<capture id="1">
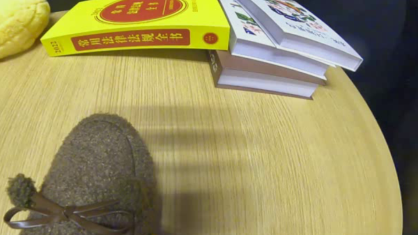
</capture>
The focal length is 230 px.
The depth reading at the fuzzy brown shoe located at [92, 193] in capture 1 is 107 mm.
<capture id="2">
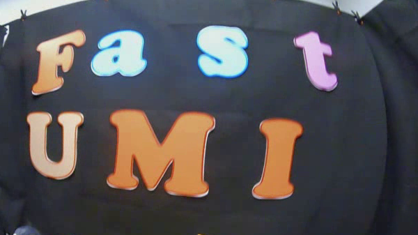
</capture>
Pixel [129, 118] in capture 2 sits 776 mm from the camera.
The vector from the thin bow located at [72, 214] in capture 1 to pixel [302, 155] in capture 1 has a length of 228 mm.
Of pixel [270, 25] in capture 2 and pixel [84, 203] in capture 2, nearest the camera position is pixel [84, 203] in capture 2.
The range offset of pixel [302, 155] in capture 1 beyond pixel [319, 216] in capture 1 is 43 mm.
